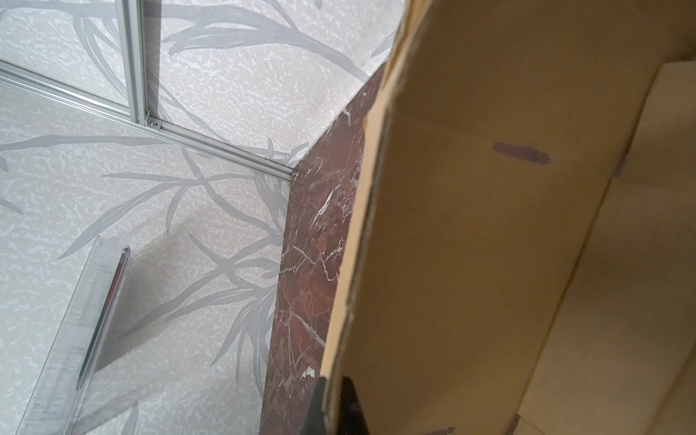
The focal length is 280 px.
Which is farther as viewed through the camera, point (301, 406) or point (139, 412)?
point (139, 412)

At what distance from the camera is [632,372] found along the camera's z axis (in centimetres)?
15.5

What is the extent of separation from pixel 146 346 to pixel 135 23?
1.899ft

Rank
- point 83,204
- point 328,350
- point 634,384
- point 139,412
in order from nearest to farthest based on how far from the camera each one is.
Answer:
1. point 328,350
2. point 634,384
3. point 139,412
4. point 83,204

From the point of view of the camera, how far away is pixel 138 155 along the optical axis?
0.670 meters

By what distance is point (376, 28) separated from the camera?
0.488 m

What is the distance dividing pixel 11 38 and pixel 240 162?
18.61 inches

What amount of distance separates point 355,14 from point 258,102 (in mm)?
282

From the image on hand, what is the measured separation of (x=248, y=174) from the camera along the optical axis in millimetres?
815

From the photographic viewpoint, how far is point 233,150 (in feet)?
2.559

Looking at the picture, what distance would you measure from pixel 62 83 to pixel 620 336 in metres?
0.954

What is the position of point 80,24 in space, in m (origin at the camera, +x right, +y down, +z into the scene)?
(-0.477, -0.320, 0.485)

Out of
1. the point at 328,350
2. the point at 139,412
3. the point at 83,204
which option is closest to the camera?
the point at 328,350

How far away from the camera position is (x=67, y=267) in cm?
54.3

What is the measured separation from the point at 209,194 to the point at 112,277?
0.986ft

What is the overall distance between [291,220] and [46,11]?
56.2 centimetres

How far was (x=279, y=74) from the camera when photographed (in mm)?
572

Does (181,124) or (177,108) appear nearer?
(177,108)

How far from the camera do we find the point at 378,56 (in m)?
0.530

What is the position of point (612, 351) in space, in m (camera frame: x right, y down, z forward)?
(0.145, 0.069, 0.162)

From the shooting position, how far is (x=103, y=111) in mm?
637

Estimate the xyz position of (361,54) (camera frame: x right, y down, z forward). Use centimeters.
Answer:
(2.2, -27.6, 52.9)

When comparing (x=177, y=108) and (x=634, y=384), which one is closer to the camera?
(x=634, y=384)
